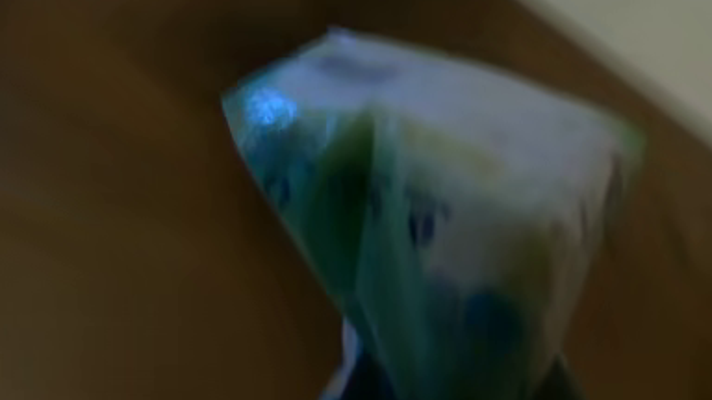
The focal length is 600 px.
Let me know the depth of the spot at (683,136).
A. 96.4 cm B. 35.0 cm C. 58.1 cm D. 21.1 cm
B
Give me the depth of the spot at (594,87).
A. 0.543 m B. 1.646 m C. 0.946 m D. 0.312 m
D
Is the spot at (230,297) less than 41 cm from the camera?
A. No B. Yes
B
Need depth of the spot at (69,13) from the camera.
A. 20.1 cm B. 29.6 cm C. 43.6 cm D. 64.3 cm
A
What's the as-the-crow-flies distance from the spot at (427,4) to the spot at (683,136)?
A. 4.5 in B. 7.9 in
B
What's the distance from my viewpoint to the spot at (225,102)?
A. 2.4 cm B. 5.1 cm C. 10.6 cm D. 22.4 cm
D
